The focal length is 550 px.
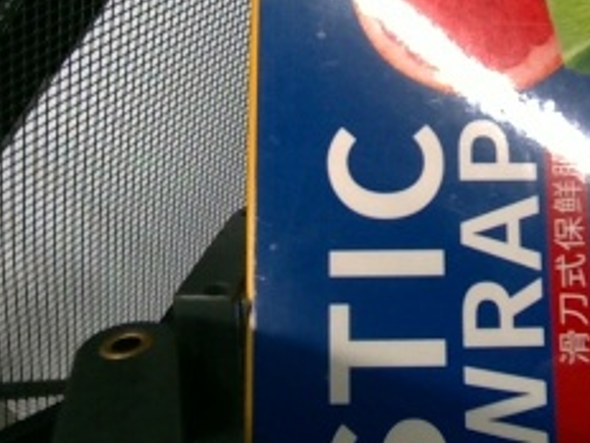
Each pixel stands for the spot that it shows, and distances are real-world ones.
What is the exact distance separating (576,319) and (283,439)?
3.9 cm

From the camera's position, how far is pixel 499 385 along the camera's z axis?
0.213ft

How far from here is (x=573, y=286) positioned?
64 mm

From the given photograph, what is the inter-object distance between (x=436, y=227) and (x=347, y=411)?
0.084ft

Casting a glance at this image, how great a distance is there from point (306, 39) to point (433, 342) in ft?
0.138

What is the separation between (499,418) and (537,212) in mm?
26

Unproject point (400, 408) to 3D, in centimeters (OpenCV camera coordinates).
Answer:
(1.3, 2.3, 6.8)

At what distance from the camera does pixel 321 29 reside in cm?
7.1

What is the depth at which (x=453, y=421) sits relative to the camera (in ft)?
0.218

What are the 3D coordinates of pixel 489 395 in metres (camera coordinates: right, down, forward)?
(0.024, 0.021, 0.065)

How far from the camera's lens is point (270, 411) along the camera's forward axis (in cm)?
7.1

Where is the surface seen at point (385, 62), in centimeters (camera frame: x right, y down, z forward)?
(1.2, -2.0, 6.9)

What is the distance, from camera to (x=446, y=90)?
6.7cm

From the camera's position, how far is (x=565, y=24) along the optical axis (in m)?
0.064

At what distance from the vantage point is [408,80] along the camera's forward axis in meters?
0.068

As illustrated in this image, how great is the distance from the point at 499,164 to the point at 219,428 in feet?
0.163

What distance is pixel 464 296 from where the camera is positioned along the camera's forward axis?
0.067m
